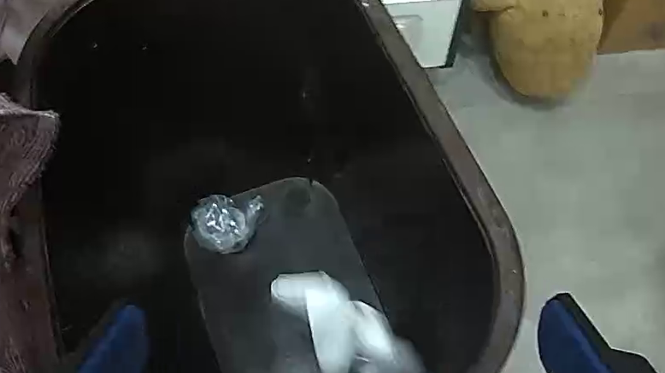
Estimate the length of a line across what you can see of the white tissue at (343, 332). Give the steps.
Actual size ≈ 6.4 cm
Opposite edges: (317, 357), (371, 307)
Size in pixels = √((371 - 317)² + (357 - 307)²) = 74 px
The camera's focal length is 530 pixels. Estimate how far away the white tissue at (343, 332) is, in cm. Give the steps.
Distance from the camera = focal length × actual size / size in pixels = 530 × 6.4 / 74 = 45.8 cm
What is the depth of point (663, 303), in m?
0.698
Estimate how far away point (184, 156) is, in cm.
44.9
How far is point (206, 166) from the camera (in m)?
0.476
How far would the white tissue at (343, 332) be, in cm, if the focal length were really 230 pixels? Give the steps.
Distance from the camera = focal length × actual size / size in pixels = 230 × 6.4 / 74 = 19.9 cm
